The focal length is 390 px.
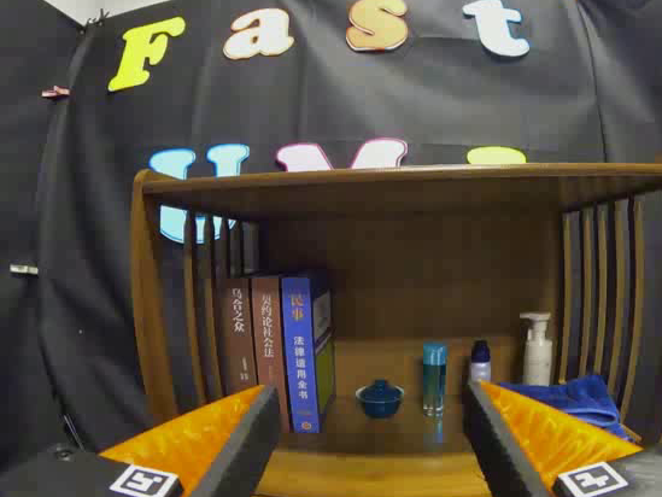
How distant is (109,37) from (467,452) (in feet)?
5.965

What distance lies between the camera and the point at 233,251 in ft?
2.108

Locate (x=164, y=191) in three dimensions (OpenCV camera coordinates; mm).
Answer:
(-173, -65, 380)

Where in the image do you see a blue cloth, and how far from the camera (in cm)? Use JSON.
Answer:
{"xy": [575, 397], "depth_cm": 40.1}

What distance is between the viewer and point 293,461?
43.9cm

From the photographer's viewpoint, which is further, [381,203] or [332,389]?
[332,389]

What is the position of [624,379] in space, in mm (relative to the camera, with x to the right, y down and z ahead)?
(384, 212, 395)

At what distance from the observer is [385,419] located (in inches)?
22.35

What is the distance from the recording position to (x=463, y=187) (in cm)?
39.5

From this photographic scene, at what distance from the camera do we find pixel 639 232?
0.393m

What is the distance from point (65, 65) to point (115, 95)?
391 millimetres

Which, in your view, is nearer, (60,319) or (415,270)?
(415,270)

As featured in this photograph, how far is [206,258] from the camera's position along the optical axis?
0.546 m

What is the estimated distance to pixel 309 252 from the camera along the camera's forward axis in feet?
2.410

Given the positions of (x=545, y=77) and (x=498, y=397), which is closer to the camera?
(x=498, y=397)

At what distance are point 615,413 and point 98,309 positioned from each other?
4.338ft

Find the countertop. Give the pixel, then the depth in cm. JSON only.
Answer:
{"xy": [367, 474], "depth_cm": 40.1}

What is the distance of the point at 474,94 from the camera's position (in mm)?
971

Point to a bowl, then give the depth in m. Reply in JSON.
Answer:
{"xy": [380, 397], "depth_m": 0.573}

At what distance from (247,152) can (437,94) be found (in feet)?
1.832
